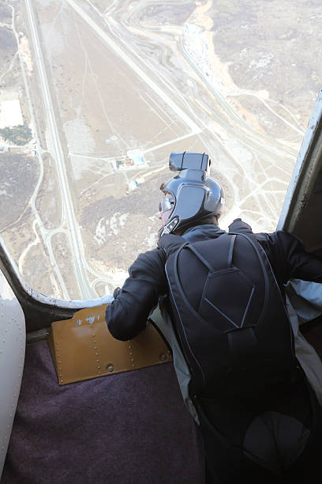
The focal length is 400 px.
real length of the riveted metal plate? Reply in plain English.

The maximum extent of the riveted metal plate is roughly 0.5 m.

Which has the larger distance to the camera, the riveted metal plate or the black parachute backpack? Reply in plain English.

Out of the riveted metal plate and the black parachute backpack, the one further from the camera is the riveted metal plate.

In this image, is the black parachute backpack narrower than 0.17 m? Reply YES or NO.

NO.

